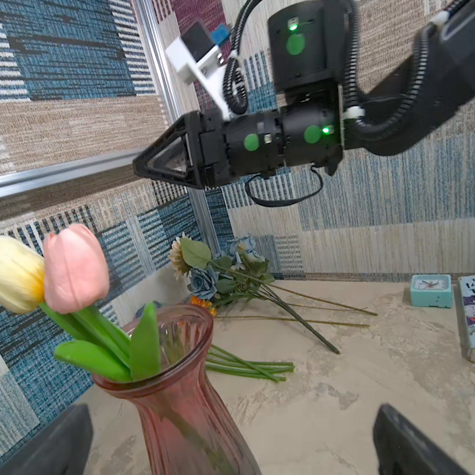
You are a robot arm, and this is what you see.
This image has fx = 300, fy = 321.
Query: what in-plane offset gets the end effector aligned with the vase at (206, 472) in the wrist cam view
Result: 17 millimetres to the left / 167 millimetres down.
